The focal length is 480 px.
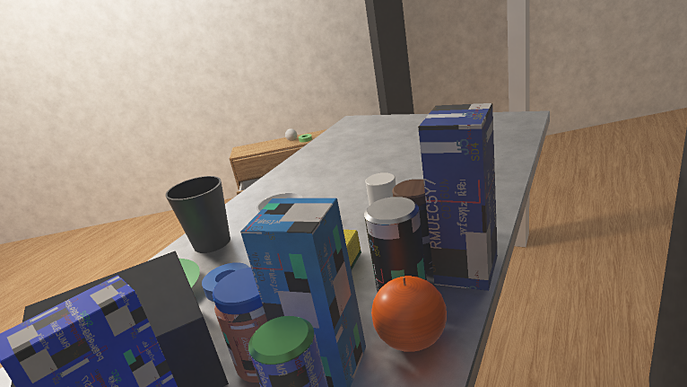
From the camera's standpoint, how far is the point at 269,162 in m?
2.190

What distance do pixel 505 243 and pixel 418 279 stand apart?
0.724 feet

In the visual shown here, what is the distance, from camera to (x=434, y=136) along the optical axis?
524 millimetres

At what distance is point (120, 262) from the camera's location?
2601 mm

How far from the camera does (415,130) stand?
3.899 feet

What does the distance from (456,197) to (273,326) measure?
266mm

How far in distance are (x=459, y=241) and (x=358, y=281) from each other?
0.521 feet

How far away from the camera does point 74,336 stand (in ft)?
1.137

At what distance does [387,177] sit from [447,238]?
0.906ft

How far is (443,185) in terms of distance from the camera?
21.50 inches

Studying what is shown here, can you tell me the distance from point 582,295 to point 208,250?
4.882ft

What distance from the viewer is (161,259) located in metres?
0.607

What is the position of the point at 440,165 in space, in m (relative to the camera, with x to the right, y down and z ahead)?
(0.111, -0.031, 0.536)

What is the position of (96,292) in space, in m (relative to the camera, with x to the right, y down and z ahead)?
(-0.193, 0.077, 0.377)

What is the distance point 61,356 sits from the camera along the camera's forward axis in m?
0.343

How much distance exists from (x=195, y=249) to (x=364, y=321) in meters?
0.363

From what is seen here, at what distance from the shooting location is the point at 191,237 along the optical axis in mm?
788

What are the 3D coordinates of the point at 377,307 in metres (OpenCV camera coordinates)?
(0.036, 0.121, 0.503)
